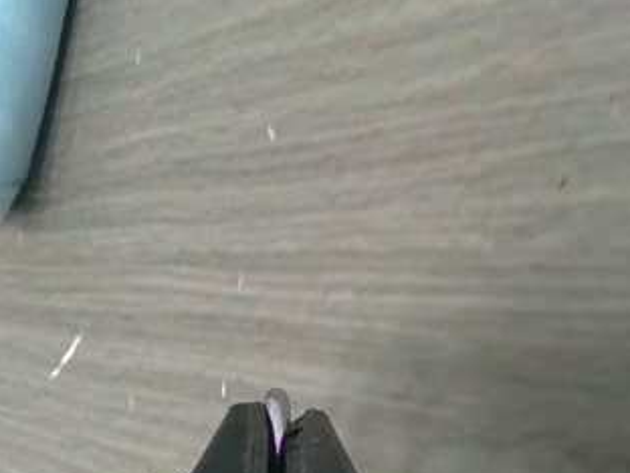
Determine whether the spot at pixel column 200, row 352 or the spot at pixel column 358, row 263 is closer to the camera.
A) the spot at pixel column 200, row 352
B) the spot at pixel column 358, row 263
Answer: B
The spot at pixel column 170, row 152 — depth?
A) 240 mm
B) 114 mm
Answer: A
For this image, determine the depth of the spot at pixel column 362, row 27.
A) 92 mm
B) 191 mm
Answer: B
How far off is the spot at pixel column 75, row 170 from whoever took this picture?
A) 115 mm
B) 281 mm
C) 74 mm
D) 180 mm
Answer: B
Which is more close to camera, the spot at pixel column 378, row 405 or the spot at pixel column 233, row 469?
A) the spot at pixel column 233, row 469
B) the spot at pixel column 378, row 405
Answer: A
